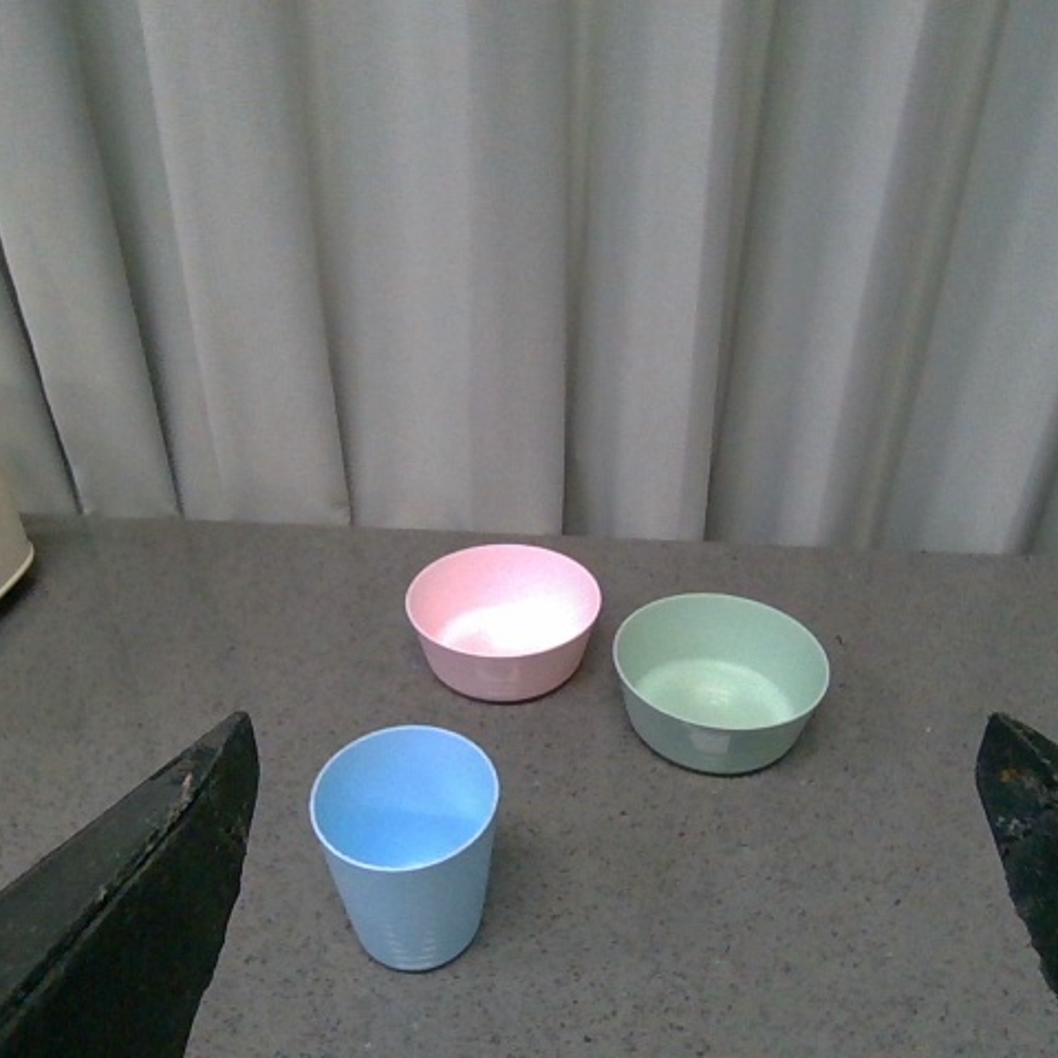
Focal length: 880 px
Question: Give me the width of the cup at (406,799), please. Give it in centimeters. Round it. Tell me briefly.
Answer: Side to side, the width of the cup at (406,799) is about 7 centimeters.

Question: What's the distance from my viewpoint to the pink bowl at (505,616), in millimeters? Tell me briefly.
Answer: Along the camera's viewing axis, the pink bowl at (505,616) is 599 millimeters out.

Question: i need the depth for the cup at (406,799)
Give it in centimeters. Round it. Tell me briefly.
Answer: The camera is separated from the cup at (406,799) by 41 centimeters.

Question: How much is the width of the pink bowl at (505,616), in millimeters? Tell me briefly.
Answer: The pink bowl at (505,616) is roughly 114 millimeters across.

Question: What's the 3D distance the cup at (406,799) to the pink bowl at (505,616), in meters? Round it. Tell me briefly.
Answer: As the crow flies, the cup at (406,799) to the pink bowl at (505,616) is 0.21 meters.

